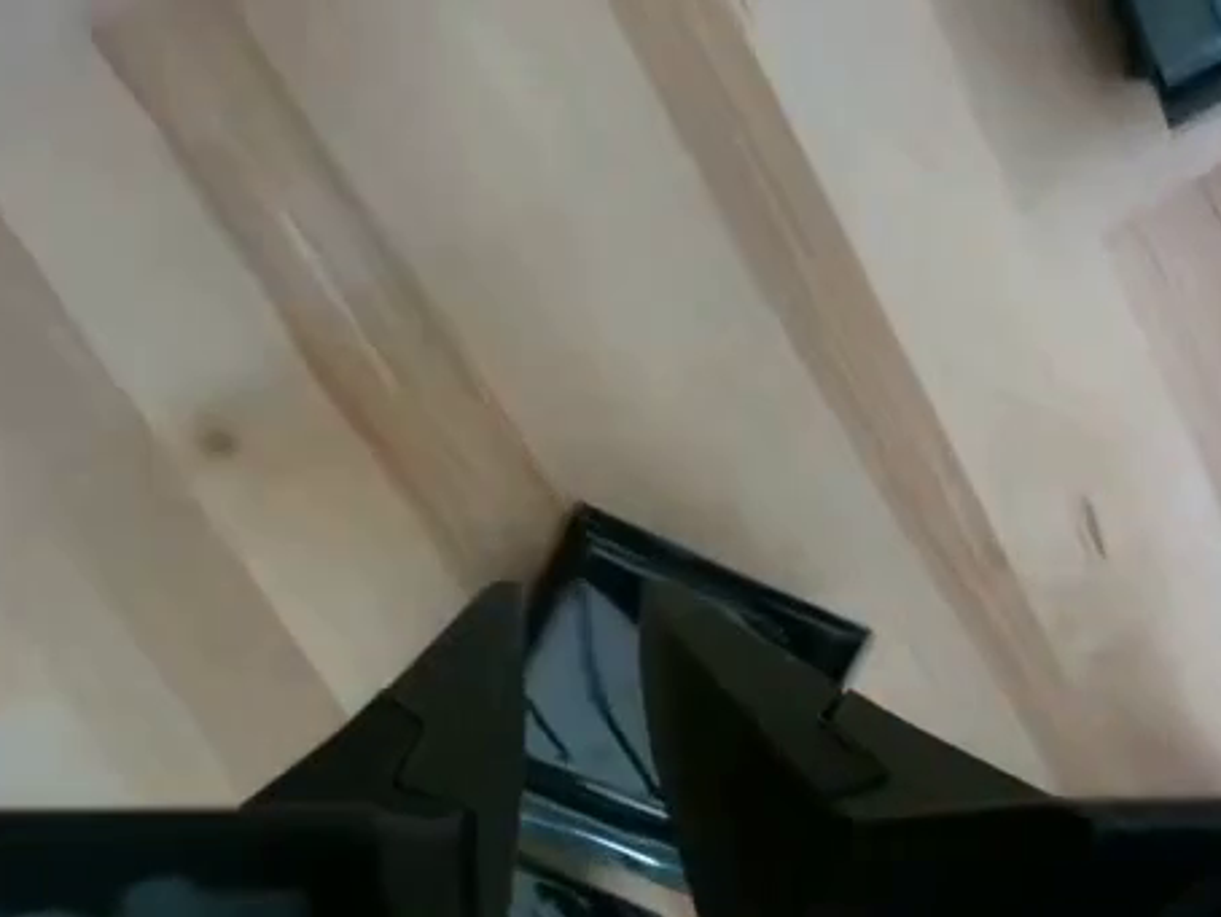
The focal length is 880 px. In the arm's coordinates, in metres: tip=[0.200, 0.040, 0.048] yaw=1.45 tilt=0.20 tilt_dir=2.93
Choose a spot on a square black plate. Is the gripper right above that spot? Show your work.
Square black plate: pixel (593, 673)
Going straight down, the gripper lands at: (567, 531)
Error right in the image ≈ 0.004 m
Error up in the image ≈ -0.028 m
Image right, in the arm's axes = (cos(yaw), sin(yaw)) = (cos(1.45), sin(1.45)) = (0.121, 0.993)
Image up, in the arm's axes = (-sin(yaw), cos(yaw)) = (-0.993, 0.121)
Move = error right × image right + error up × image up = 0.004 × (0.121, 0.993) + (-0.028) × (-0.993, 0.121) = (0.028, 0.001) m
Goal = tip + move = (0.200, 0.040) + (0.028, 0.001) = (0.228, 0.041) m
Length of the move = √(0.028² + 0.001²) = 0.028 m
Lined up (within 0.02 m)? 0.028 ≥ 0.02, so no
